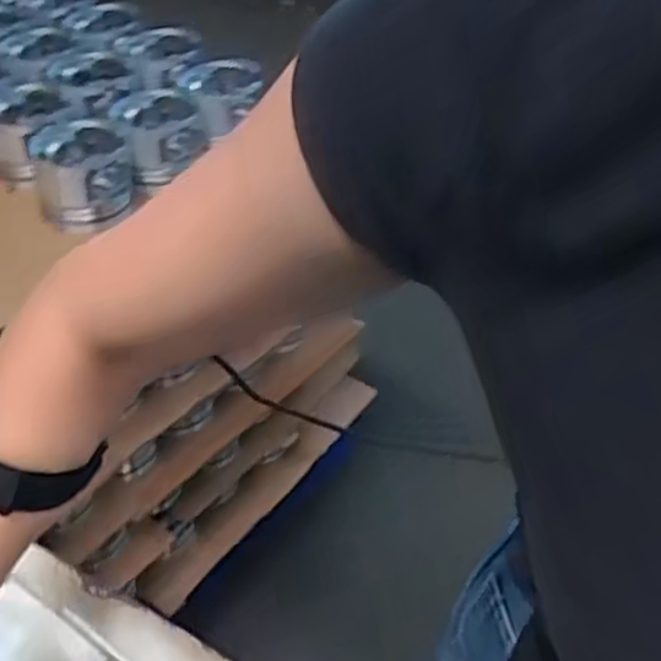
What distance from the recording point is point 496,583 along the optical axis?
21.33 inches

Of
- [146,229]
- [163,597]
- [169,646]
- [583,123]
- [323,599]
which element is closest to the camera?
[583,123]

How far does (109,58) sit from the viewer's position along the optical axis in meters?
1.19

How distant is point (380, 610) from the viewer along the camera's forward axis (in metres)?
1.94

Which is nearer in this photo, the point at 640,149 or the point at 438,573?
the point at 640,149

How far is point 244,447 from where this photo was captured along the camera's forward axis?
142.1cm

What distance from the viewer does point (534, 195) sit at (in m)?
0.23

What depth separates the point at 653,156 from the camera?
216 millimetres

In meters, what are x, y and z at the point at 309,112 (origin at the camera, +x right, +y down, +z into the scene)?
(-0.007, -0.071, 0.275)

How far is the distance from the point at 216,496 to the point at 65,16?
31.60 inches

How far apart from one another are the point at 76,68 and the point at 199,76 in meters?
0.17

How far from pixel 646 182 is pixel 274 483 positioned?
1324mm

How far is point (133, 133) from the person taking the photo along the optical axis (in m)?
1.04

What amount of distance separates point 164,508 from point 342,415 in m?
0.42

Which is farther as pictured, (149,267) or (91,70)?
(91,70)

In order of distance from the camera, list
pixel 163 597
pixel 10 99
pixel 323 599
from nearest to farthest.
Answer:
pixel 10 99 → pixel 163 597 → pixel 323 599

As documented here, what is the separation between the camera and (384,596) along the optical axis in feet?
6.38

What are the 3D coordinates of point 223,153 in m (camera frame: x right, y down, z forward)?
(-0.041, -0.068, 0.326)

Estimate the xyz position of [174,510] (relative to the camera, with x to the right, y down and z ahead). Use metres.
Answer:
(-0.243, 0.280, 1.334)

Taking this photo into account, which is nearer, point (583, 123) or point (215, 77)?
point (583, 123)

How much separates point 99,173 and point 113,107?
14.1cm

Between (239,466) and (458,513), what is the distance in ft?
2.48

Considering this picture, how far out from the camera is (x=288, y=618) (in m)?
1.85
